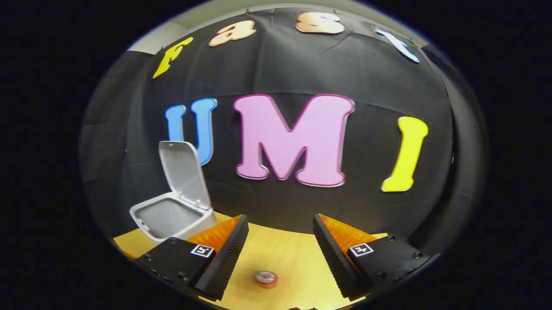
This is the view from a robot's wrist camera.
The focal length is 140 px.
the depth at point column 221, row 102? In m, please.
Approximately 0.421 m.
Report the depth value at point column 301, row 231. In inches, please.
The camera is 20.6 in from point column 301, row 231.
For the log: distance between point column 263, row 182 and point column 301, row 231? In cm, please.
The distance is about 31.8 cm.
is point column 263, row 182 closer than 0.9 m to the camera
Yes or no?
yes
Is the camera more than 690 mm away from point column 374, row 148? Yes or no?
no
